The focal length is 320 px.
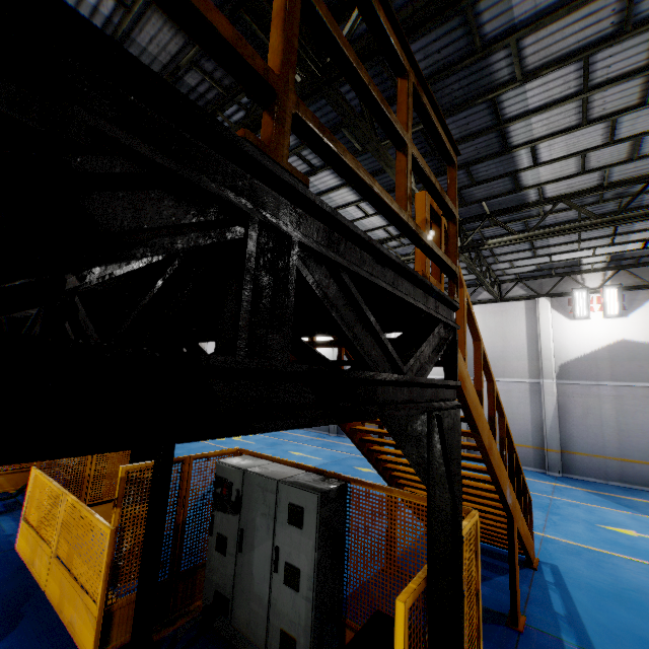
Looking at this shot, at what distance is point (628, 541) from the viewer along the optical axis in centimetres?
812

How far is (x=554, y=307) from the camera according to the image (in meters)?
15.3

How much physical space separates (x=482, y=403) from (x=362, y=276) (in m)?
3.34

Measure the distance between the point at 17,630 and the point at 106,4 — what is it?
9.23 m

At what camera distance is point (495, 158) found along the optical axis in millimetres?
8039

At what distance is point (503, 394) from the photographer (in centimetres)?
1600

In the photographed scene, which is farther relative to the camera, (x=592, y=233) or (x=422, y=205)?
(x=592, y=233)

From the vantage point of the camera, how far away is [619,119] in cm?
670

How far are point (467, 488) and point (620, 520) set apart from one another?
26.6ft

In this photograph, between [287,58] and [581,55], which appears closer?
[287,58]

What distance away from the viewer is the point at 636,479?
12.8 m

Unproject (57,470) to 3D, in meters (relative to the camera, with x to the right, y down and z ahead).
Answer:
(-5.70, 3.10, 6.92)

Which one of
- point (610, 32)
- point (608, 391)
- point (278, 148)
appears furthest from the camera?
point (608, 391)

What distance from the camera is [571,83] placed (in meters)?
5.99

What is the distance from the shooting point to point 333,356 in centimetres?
2234

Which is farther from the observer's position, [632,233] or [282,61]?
[632,233]

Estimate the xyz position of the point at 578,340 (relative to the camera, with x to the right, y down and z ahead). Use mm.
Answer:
(11424, 707, 14594)

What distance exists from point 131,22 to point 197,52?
103 cm

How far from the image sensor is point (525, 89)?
243 inches

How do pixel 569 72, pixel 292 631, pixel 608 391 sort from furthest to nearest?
pixel 608 391 → pixel 569 72 → pixel 292 631

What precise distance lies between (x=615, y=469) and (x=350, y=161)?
58.7ft

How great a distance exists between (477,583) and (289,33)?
4612mm

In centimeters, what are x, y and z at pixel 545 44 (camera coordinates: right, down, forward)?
(363, -461, 534)
